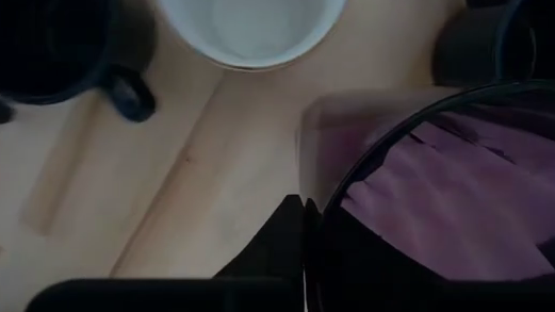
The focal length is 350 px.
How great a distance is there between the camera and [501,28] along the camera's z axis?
19.0 centimetres

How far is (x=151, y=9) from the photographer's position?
0.857 ft

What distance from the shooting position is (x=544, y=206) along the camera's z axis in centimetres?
11.4

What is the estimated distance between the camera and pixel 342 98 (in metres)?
0.283

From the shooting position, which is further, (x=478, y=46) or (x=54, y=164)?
(x=54, y=164)

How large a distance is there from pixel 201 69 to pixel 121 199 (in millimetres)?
130

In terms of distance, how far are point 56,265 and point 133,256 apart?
6.9 cm

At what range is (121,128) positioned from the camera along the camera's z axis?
280 millimetres

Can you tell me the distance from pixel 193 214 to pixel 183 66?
12.5 cm

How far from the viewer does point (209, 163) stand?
0.290 meters

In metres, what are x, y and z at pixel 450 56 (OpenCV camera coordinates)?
(0.125, -0.072, 0.249)

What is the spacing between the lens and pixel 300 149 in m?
0.290

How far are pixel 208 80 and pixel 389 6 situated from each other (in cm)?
15.4

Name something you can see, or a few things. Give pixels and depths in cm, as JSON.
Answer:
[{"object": "white mug", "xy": [251, 2], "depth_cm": 26.4}]

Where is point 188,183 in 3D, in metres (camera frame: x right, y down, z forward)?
(-0.076, 0.024, 0.292)

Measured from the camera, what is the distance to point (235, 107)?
28.0 centimetres
